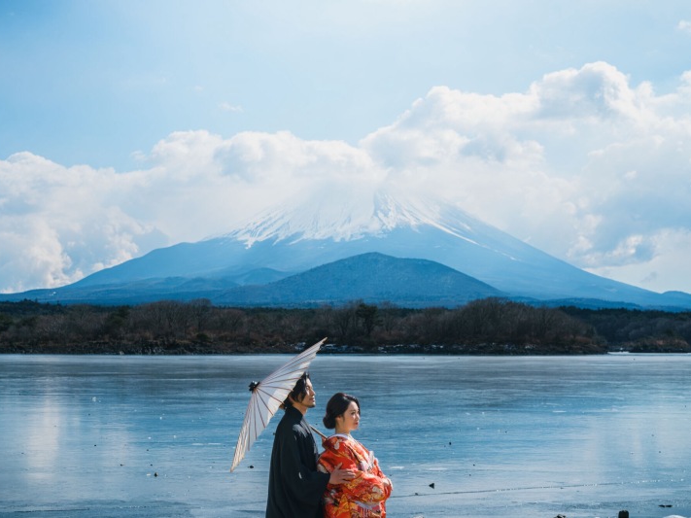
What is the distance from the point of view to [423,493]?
11617 millimetres

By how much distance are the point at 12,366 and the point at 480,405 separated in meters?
31.4

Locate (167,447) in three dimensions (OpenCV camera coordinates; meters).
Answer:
(-2.92, 3.10, 15.57)

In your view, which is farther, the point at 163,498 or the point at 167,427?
the point at 167,427

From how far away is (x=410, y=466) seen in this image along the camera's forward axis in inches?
539

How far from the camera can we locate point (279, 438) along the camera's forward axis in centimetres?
657

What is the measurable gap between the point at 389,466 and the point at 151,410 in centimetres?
966

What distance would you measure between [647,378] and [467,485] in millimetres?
27963

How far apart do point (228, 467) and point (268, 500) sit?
6915 mm

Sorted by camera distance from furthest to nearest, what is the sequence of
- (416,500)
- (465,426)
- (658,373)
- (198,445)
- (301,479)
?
(658,373)
(465,426)
(198,445)
(416,500)
(301,479)

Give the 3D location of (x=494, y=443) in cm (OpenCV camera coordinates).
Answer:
(254, 316, 1626)

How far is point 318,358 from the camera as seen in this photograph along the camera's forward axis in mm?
69353

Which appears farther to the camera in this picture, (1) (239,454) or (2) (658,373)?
(2) (658,373)

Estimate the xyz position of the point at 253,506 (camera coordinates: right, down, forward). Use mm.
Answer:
(-1066, 2862, 10946)

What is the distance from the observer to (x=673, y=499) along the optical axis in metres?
11.4

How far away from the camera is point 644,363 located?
192ft

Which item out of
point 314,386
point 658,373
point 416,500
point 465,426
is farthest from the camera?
point 658,373

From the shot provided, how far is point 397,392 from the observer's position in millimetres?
28714

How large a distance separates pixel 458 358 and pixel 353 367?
26.2 meters

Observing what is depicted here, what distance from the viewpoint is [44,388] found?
29.4 metres

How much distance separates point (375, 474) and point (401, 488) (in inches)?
217

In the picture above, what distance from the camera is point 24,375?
3766 centimetres

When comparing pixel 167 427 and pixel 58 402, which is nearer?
pixel 167 427
